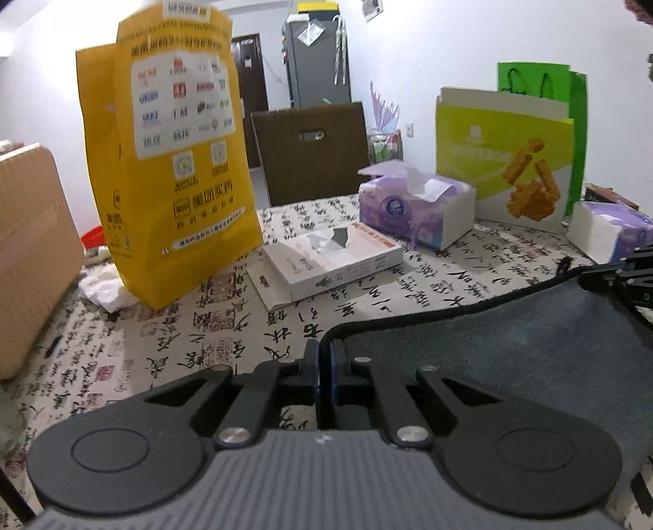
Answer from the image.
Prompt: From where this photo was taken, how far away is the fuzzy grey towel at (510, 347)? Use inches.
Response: In camera coordinates, the fuzzy grey towel at (510, 347) has a depth of 7.9 in.

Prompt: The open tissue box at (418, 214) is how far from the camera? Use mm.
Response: The open tissue box at (418, 214) has a depth from the camera of 339 mm.

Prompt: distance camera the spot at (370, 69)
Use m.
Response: The range from the camera to the spot at (370, 69) is 2.001 m.

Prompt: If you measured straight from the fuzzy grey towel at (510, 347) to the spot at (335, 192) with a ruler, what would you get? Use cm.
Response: Taking depth into account, the fuzzy grey towel at (510, 347) and the spot at (335, 192) are 96.5 cm apart.

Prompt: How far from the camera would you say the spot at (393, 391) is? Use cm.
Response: Along the camera's viewing axis, the spot at (393, 391) is 7.8 cm out.

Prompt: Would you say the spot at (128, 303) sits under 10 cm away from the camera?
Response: nope

